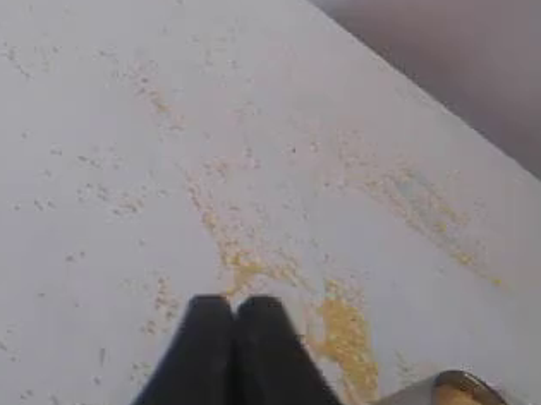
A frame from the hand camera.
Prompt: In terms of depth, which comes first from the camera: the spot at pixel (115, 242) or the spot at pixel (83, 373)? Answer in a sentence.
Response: The nearer to the camera, of the spot at pixel (115, 242) and the spot at pixel (83, 373), is the spot at pixel (83, 373).

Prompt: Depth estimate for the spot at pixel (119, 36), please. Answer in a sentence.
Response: The camera depth at the spot at pixel (119, 36) is 18.6 inches.

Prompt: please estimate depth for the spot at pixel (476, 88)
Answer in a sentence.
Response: The camera is separated from the spot at pixel (476, 88) by 32.5 inches.

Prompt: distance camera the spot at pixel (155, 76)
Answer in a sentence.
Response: From where the picture was taken, the spot at pixel (155, 76) is about 18.6 inches away.

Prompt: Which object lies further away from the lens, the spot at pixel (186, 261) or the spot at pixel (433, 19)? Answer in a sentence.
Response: When the spot at pixel (186, 261) and the spot at pixel (433, 19) are compared by camera distance, the farther is the spot at pixel (433, 19).

